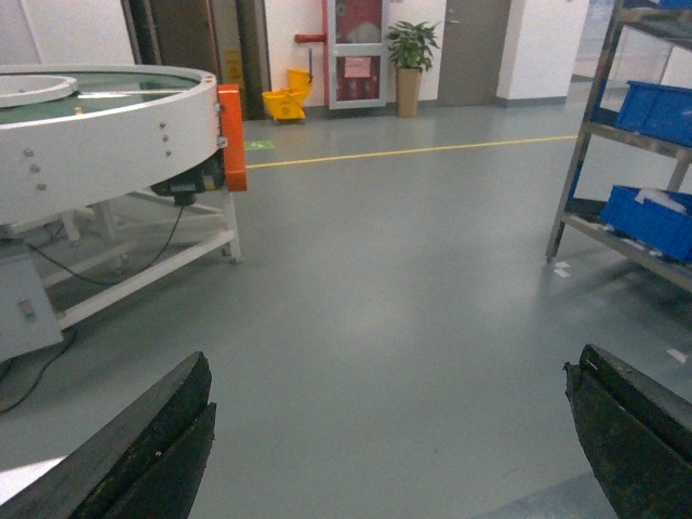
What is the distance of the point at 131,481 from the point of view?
0.227ft

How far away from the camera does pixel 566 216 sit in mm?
2047

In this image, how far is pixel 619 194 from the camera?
1896 millimetres

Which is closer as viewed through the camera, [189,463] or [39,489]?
[39,489]

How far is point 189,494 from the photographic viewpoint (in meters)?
0.094

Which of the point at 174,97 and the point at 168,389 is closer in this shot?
the point at 168,389

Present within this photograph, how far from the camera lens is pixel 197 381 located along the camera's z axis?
0.091 meters

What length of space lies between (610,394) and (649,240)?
6.755ft

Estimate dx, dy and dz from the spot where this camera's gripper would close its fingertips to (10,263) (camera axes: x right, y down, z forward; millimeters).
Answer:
(-988, -43, 1123)

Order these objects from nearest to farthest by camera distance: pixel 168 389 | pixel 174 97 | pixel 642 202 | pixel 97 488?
pixel 97 488 < pixel 168 389 < pixel 174 97 < pixel 642 202

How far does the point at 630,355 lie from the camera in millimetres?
1609

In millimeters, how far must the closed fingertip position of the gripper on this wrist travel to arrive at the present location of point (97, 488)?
60

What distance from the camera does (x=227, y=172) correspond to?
1.763m

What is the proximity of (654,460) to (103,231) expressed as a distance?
7.335 feet

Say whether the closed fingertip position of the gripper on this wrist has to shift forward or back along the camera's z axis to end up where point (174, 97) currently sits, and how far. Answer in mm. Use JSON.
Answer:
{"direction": "forward", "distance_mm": 1329}

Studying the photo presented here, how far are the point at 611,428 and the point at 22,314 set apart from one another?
1584 mm

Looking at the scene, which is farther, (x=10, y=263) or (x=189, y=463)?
(x=10, y=263)

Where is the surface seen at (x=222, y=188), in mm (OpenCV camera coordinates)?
(-599, -366, 1940)

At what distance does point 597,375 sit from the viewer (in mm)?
94

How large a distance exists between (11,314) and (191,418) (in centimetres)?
152.4

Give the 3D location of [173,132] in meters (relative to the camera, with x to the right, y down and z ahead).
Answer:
(-0.595, -0.450, 1.411)

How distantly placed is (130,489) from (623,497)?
0.093 meters

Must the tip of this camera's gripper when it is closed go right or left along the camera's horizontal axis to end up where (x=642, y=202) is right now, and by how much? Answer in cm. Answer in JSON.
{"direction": "right", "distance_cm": 118.0}

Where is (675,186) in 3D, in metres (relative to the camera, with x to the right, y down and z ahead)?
(1.714, -0.454, 2.335)

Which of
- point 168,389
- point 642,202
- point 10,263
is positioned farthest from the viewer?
point 642,202

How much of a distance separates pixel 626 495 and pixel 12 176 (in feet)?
4.567

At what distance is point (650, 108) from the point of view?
5.438 ft
